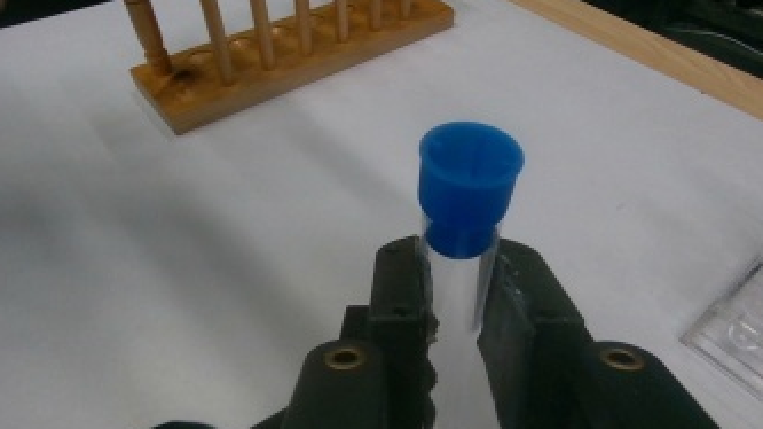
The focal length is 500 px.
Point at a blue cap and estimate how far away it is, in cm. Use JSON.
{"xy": [470, 186], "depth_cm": 6.2}
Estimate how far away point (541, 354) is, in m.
0.07
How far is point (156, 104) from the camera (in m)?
0.31
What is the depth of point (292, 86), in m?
0.35
